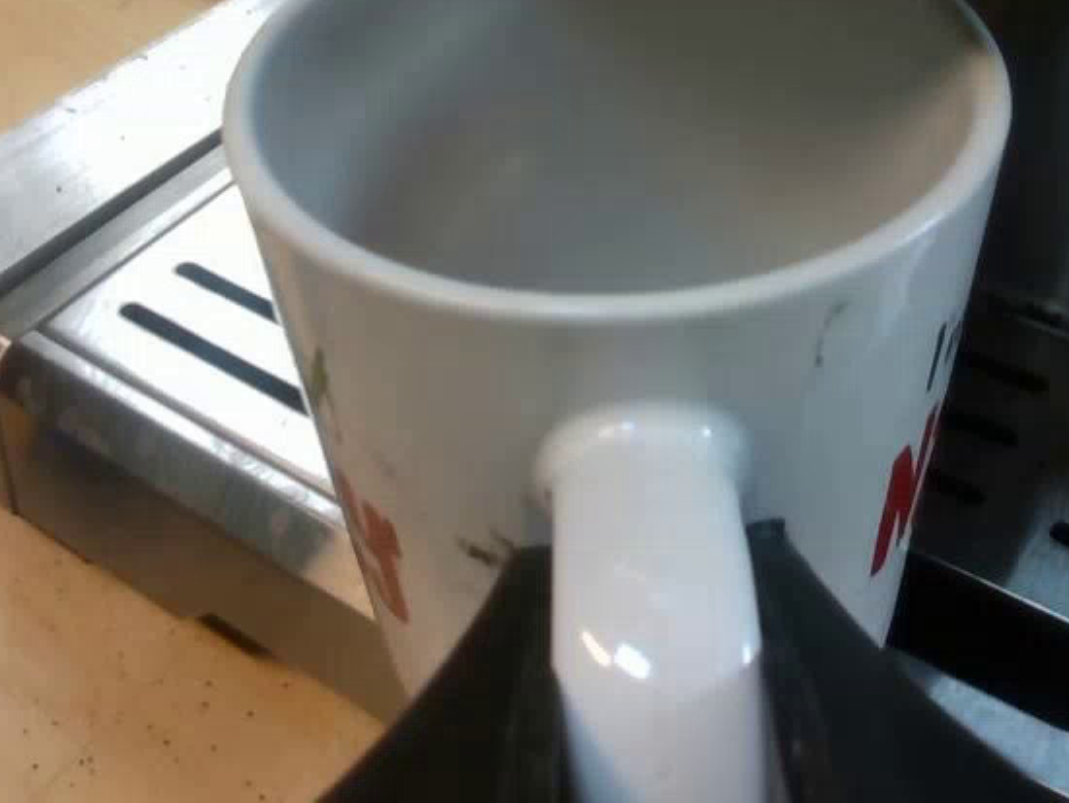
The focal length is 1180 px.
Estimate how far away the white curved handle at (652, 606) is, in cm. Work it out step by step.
True size ~ 1.5 cm
Opposite edges: (553, 614), (754, 599)
Size in the image = sqrt((754 - 553)**2 + (614 - 599)**2) = 202 px
Depth = focal length * true size / size in the image = 1180 * 1.5 / 202 = 8.8 cm
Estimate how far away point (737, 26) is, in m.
0.158
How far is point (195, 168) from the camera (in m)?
0.305
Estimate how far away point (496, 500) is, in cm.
11.6
